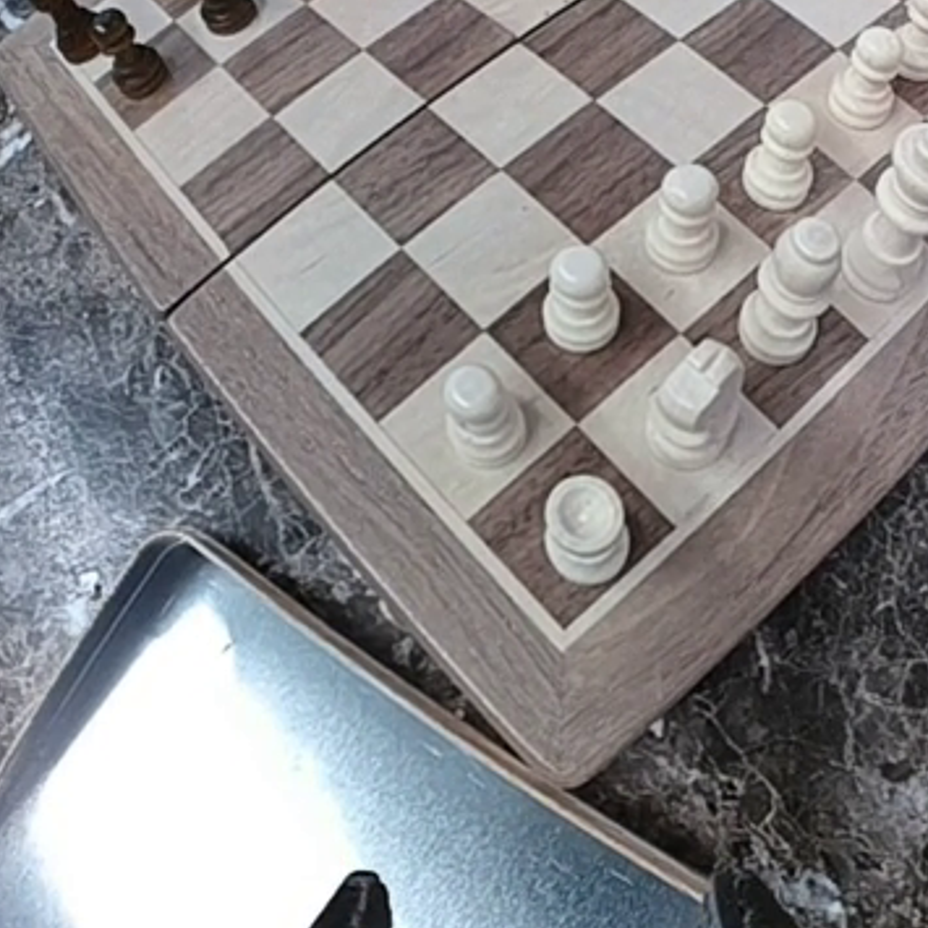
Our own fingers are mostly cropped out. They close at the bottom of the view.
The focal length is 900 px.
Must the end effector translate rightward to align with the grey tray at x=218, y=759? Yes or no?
no

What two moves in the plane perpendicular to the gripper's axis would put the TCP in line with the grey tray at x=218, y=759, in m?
left by 0.079 m and down by 0.061 m

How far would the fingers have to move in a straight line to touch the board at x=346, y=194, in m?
0.170 m

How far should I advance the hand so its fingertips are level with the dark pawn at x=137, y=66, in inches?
7.0 in

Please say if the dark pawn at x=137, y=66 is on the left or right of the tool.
left

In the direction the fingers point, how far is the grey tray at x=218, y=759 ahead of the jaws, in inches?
3.3 in

